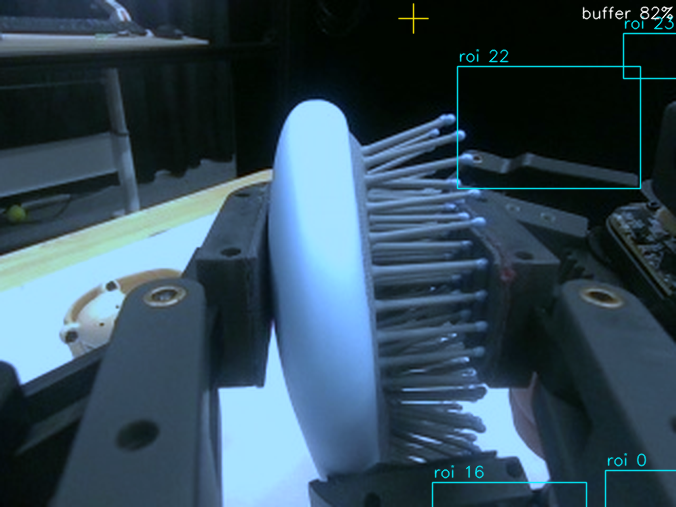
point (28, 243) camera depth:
169.5 centimetres
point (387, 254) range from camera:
10.2 centimetres
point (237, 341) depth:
8.4 centimetres
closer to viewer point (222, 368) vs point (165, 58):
point (222, 368)
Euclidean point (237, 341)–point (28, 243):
197.2 centimetres
